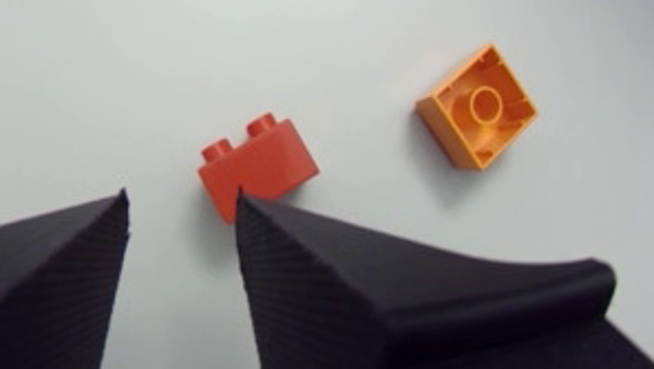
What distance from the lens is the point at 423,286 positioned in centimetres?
6.7

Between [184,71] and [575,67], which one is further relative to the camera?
[575,67]

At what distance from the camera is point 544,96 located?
0.195 metres

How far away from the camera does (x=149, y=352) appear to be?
0.572 ft

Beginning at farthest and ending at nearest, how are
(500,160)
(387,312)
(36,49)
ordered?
(500,160), (36,49), (387,312)

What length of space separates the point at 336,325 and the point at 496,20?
16.1 cm

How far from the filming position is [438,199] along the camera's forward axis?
188 mm

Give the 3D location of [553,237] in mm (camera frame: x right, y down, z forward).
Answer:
(97, 26, 198)

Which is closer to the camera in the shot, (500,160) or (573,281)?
(573,281)

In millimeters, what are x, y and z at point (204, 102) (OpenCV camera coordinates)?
(-44, -29, 173)

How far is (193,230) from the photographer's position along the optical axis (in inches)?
6.87

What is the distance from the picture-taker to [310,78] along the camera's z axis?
179 mm

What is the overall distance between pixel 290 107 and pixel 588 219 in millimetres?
141

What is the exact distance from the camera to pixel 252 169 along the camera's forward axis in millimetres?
152

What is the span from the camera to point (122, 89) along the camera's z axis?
0.168 meters

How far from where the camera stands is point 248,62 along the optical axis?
6.89 inches

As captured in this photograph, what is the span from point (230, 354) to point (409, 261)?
12.2 cm

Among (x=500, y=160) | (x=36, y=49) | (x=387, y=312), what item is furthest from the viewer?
(x=500, y=160)

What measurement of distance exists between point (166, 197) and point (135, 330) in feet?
0.173

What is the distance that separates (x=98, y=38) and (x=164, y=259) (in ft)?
0.283

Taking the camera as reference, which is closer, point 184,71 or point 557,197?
point 184,71

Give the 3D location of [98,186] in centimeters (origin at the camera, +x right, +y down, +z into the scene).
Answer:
(-8.2, 0.3, 16.8)

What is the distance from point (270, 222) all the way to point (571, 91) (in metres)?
0.160
